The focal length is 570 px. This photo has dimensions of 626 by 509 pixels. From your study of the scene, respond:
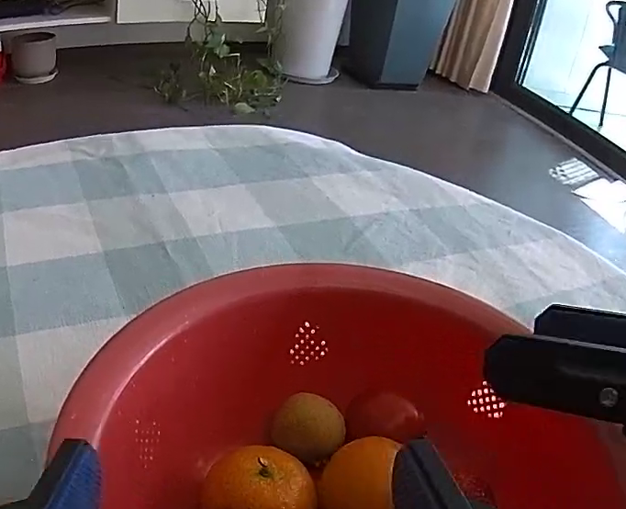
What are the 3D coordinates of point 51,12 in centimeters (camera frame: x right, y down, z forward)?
(-81.7, -80.9, 159.0)

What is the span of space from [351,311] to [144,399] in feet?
0.303

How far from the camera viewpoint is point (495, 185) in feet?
5.551

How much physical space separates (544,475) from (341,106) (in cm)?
187.4

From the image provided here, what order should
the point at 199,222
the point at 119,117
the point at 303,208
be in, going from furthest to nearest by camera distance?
the point at 119,117 > the point at 303,208 > the point at 199,222

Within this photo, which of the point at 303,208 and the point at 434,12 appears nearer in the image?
the point at 303,208

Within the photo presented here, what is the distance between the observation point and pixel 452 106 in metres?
2.244

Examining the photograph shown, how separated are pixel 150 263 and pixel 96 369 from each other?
5.63 inches

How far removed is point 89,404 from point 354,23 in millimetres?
2231

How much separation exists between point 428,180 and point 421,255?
0.372ft

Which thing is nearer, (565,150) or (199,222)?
(199,222)

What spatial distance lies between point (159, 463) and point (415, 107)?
209.7cm

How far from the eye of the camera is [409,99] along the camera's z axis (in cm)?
219.3

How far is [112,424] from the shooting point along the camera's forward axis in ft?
0.504

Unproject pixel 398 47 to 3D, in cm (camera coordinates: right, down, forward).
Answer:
(34.8, -81.1, 211.4)

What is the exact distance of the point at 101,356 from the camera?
165mm

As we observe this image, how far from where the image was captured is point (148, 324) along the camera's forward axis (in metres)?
0.182

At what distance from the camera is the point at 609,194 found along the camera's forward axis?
1.903 m

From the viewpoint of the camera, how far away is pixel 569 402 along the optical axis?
0.136 metres

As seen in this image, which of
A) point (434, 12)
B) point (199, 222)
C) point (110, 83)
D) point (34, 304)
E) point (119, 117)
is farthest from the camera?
point (434, 12)

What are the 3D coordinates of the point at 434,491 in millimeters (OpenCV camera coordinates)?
(22, 40, 91)

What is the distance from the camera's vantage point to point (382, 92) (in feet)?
7.160
